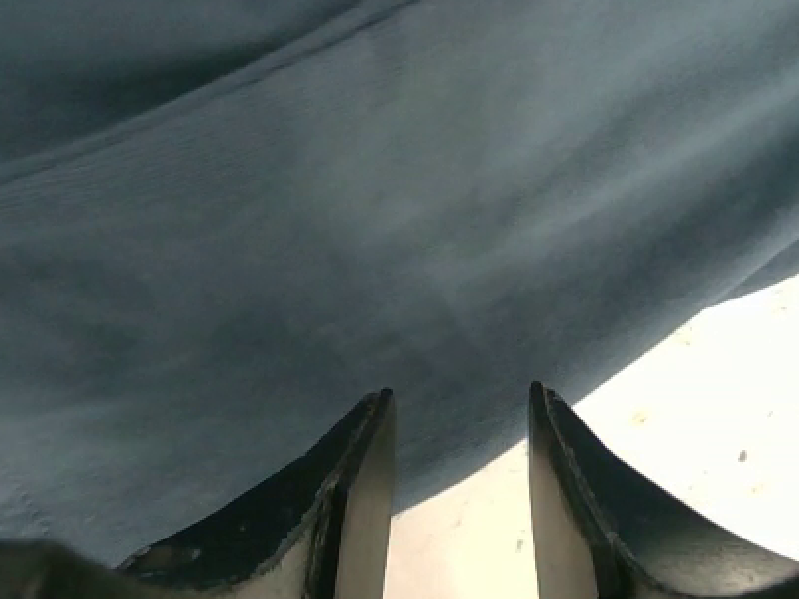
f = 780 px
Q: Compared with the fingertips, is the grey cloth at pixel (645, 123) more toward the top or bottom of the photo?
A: top
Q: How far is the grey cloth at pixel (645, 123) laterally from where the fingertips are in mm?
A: right: 37
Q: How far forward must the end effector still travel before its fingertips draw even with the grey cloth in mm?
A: 43
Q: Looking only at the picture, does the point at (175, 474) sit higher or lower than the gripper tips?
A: lower
